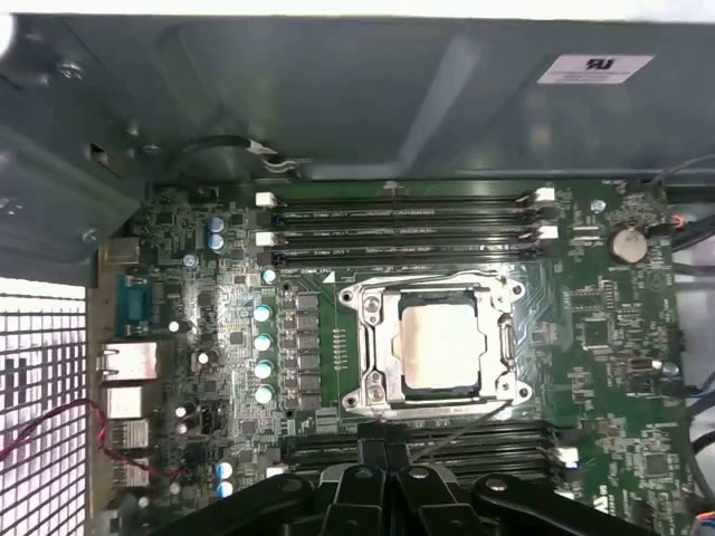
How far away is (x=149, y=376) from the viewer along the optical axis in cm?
20.1

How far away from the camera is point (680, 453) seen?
9.74 inches

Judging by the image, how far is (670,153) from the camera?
223 mm

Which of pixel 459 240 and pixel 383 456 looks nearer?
pixel 383 456

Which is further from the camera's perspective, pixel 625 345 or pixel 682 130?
pixel 625 345

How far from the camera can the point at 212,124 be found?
17.5 cm

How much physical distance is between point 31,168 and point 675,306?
0.311m

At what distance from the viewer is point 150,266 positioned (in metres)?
0.229

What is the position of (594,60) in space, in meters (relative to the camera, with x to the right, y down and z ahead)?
(0.075, -0.067, 0.137)

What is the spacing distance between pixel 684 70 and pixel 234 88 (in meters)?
0.151

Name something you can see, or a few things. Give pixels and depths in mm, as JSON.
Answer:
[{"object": "green motherboard", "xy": [609, 336], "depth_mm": 250}, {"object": "cpu", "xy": [446, 347], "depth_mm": 234}, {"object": "socket", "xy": [435, 405], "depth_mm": 236}]

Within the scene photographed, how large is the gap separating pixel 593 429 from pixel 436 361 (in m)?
0.100

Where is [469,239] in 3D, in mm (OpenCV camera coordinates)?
(63, -19, 246)

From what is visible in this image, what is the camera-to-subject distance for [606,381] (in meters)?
0.248

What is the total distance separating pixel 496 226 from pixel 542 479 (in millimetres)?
139

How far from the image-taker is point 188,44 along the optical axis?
12.4 cm

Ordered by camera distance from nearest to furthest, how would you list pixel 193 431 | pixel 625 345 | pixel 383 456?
pixel 383 456 < pixel 193 431 < pixel 625 345

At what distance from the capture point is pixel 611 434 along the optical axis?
245 millimetres
